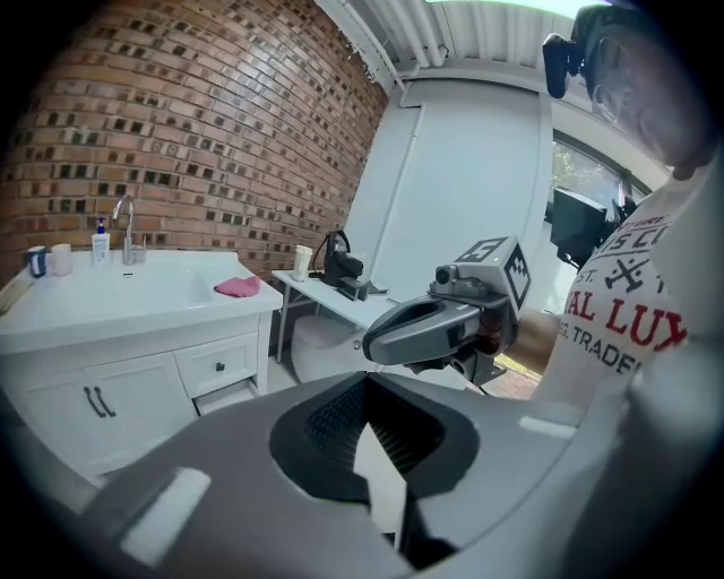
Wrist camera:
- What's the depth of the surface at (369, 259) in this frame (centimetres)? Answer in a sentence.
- The distance from the camera to the surface at (369, 259) is 138.6cm.
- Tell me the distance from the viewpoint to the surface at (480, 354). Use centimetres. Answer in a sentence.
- Measured from the camera, the surface at (480, 354) is 14.0cm away.
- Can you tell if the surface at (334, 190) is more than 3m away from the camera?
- No
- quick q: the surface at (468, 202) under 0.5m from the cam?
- No
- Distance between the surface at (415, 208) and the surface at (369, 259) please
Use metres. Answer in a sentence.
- The distance separating the surface at (415, 208) and the surface at (369, 259) is roughly 0.541m.
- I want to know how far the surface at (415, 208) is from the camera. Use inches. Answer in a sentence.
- The estimated depth of the surface at (415, 208) from the camera is 47.1in.
